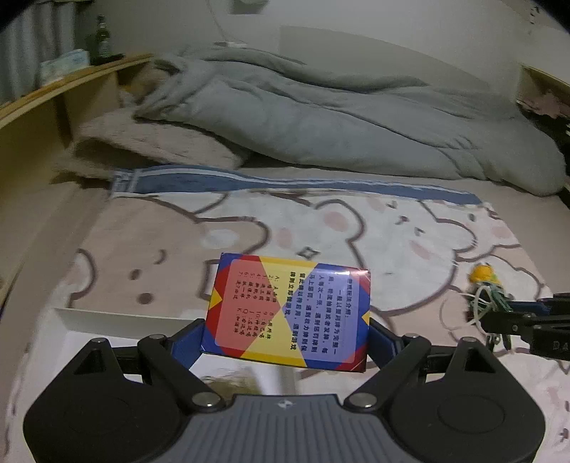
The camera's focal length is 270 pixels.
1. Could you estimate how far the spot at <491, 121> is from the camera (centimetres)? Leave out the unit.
79.9
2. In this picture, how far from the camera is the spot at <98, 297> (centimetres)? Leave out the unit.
33.4
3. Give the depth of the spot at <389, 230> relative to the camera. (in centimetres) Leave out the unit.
48.5
